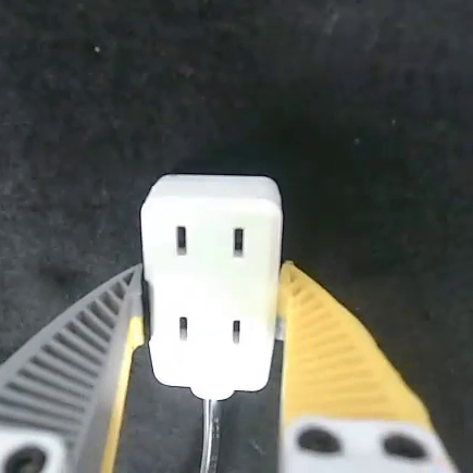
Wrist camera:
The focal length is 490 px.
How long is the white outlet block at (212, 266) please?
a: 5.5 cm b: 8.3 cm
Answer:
a: 5.5 cm
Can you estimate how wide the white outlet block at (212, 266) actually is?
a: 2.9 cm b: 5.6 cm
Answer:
a: 2.9 cm
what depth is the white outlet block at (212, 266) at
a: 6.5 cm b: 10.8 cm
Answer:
b: 10.8 cm
